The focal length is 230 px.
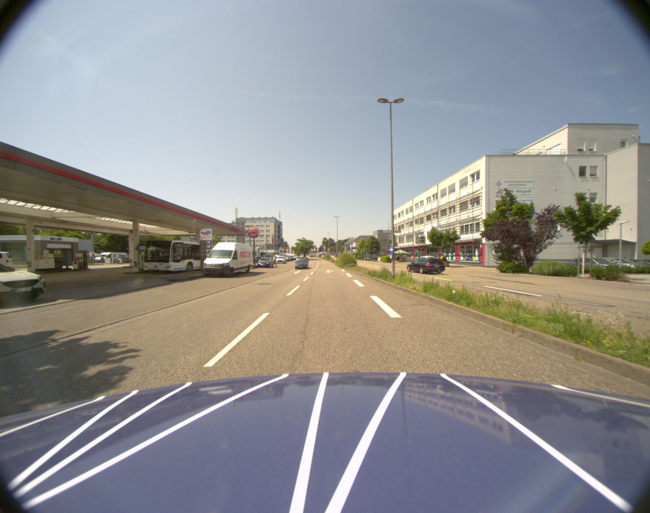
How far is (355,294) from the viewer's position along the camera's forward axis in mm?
9621

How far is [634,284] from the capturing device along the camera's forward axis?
11.6m

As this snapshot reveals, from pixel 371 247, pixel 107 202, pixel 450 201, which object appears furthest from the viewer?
pixel 371 247

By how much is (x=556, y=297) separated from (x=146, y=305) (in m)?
16.0

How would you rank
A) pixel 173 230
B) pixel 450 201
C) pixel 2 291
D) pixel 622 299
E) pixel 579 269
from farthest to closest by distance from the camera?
pixel 450 201 → pixel 173 230 → pixel 579 269 → pixel 622 299 → pixel 2 291

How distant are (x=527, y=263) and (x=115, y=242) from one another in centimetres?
10750

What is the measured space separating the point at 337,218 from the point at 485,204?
27.3m

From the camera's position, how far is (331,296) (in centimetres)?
941

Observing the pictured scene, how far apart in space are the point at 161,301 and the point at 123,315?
6.68 ft

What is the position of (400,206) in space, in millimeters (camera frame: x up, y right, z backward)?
(13693, 19354, -59938)

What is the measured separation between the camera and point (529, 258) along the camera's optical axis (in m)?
17.6

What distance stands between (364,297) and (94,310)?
904 centimetres

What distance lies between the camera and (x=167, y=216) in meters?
19.5

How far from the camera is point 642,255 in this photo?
21809 mm

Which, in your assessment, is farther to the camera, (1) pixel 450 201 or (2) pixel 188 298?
(1) pixel 450 201

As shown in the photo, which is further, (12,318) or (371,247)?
(371,247)

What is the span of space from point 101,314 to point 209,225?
2088cm

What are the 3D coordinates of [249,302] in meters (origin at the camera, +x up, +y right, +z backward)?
(-1.65, -2.90, -8.63)

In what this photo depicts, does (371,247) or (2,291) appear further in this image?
(371,247)

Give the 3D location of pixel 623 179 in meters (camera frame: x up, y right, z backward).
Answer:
(9.46, 35.59, -27.36)

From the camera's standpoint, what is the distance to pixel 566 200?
2928 centimetres

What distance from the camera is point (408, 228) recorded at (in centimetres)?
5447

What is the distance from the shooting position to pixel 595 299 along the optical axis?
890 centimetres
